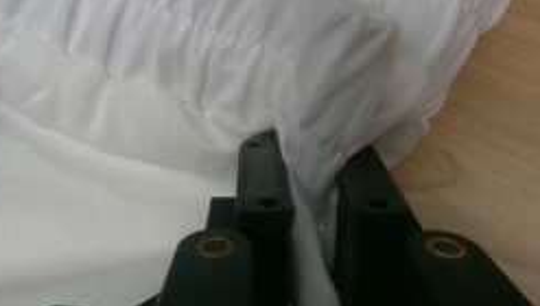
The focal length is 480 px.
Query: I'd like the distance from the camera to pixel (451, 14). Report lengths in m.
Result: Its depth is about 0.098 m.
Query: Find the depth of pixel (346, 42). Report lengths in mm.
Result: 89 mm, roughly.
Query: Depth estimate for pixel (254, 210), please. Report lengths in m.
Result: 0.075 m.
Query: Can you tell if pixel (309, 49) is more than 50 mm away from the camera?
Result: yes
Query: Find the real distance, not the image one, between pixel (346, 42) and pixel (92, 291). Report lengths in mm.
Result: 71 mm
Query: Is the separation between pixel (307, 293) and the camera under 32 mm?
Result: no
